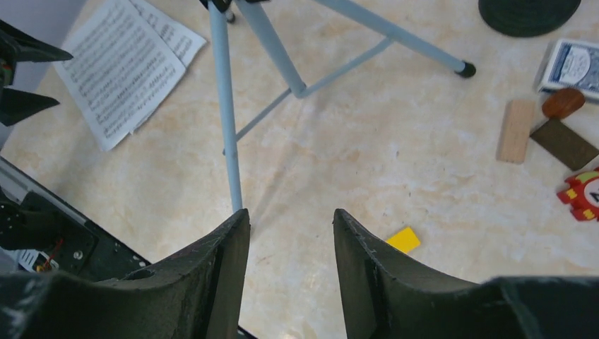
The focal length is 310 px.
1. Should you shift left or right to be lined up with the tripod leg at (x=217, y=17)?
left
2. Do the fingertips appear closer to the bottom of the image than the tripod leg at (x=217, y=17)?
yes
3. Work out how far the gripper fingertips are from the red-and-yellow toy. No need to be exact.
0.35 m
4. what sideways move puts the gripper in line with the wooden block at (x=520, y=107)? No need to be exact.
right 0.27 m
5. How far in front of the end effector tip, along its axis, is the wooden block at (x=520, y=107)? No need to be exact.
0.21 m
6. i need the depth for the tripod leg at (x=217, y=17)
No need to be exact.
0.23 m
